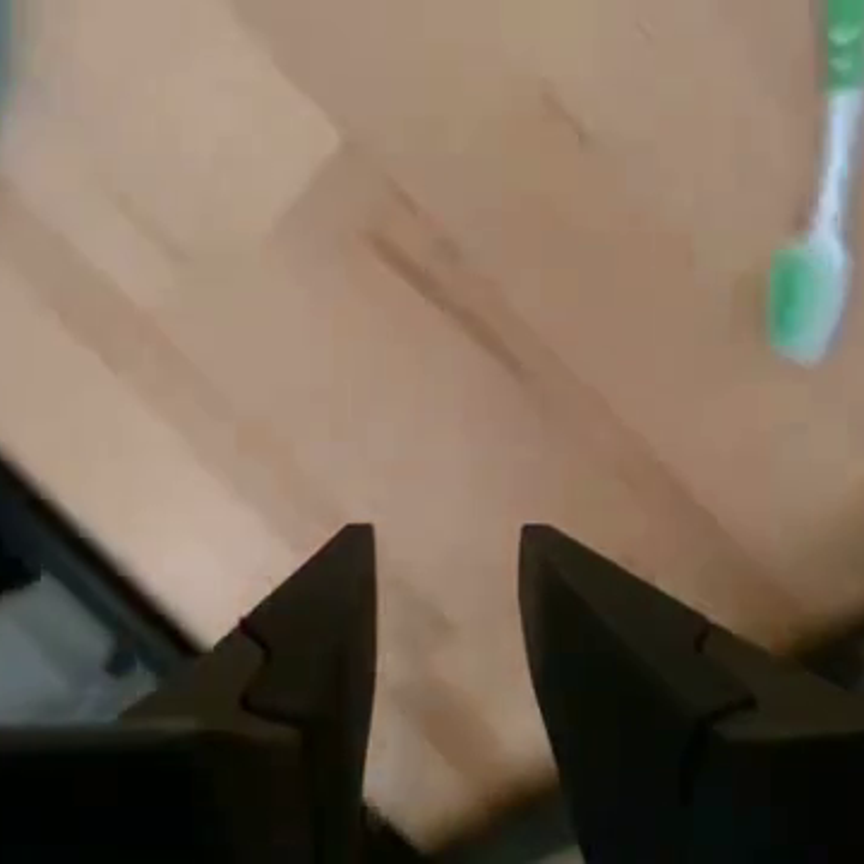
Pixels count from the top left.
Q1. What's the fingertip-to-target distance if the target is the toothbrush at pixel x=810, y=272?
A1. My estimate: 6 in.

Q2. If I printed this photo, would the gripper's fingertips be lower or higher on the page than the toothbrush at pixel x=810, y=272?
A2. The gripper's fingertips are lower in the photo.

